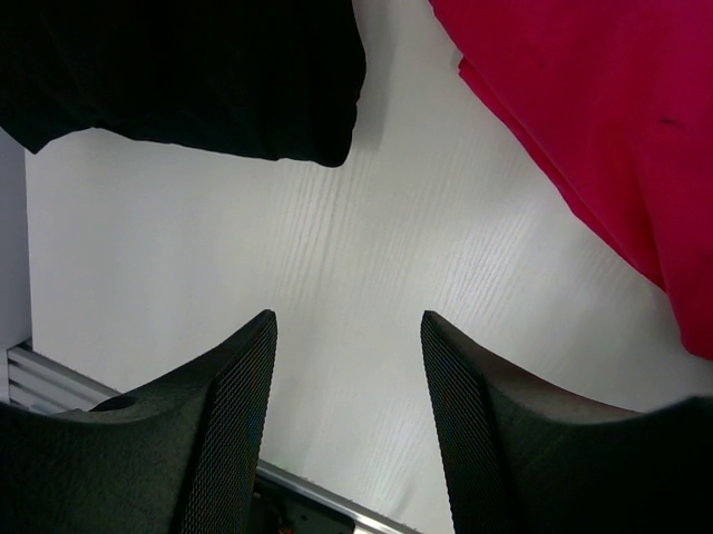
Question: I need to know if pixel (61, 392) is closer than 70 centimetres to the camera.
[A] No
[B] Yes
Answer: B

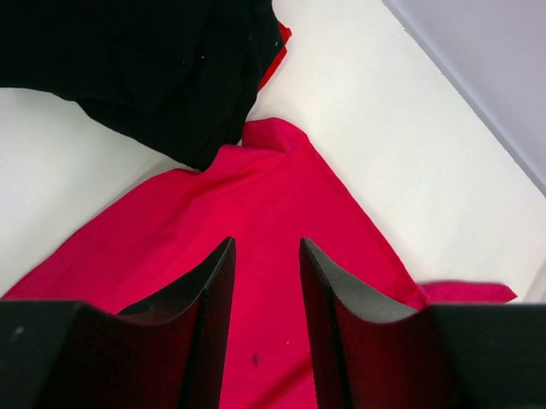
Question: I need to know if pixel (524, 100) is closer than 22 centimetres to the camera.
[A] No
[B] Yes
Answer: A

